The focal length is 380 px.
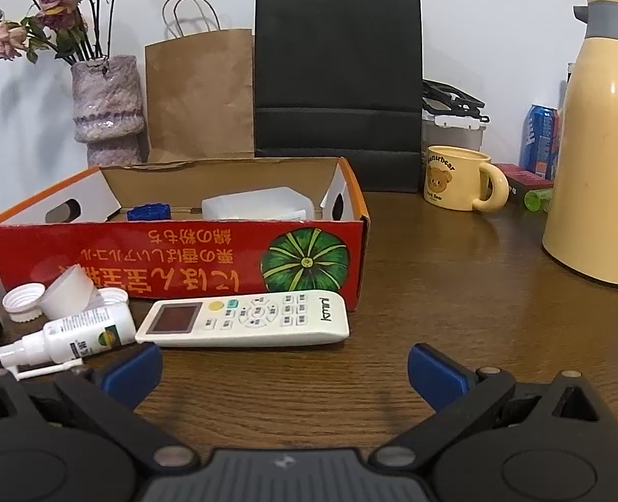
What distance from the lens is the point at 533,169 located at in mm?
610

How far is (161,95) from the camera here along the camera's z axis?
1.922ft

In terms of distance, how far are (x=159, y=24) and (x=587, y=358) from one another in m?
0.779

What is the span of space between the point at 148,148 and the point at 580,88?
2.298 ft

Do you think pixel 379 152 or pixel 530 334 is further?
pixel 379 152

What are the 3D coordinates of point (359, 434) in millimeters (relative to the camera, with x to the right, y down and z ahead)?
(26, 90, 169)

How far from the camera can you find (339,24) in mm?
481

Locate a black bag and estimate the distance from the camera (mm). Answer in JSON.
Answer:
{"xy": [336, 78], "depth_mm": 513}

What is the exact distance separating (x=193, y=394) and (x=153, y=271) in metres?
0.102

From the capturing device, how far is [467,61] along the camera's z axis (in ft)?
1.912

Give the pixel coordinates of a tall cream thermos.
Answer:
[610,154]

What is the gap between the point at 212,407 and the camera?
181 mm

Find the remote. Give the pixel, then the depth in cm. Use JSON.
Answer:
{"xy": [245, 314], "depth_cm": 22.9}

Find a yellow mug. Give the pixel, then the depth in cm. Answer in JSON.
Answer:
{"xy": [458, 185], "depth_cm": 48.0}

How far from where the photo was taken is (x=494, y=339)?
0.774ft

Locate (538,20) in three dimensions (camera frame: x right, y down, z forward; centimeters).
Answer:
(45.3, -44.6, 52.8)

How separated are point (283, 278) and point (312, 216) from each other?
79 mm

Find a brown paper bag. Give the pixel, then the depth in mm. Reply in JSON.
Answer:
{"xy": [199, 94], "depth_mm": 569}

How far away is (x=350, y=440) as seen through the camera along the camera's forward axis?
0.165 metres

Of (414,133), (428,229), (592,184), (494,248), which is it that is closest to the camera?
(592,184)

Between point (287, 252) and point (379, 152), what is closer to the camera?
point (287, 252)

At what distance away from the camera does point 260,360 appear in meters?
0.218
